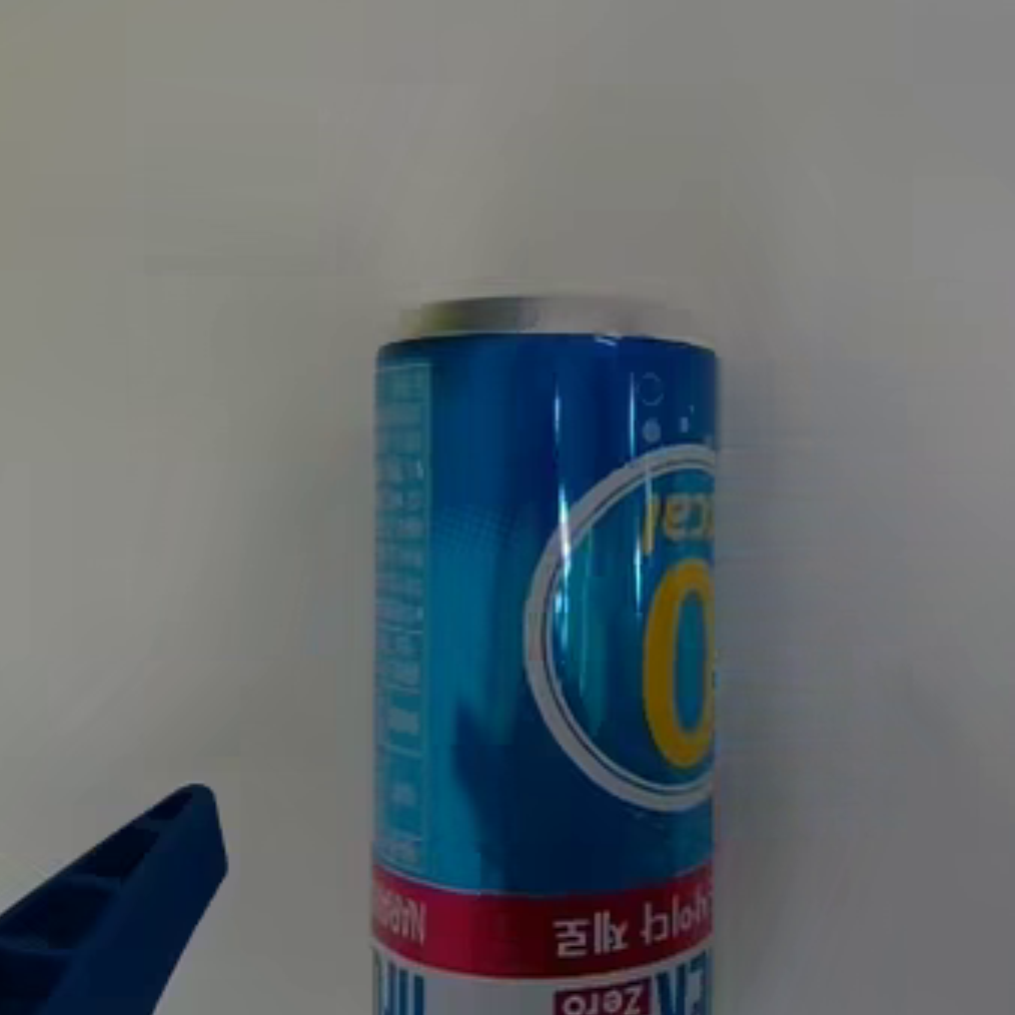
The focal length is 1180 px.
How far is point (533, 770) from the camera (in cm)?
15.8
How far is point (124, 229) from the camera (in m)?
0.220
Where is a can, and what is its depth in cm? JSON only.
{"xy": [548, 800], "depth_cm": 15.8}
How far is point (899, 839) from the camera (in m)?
0.196
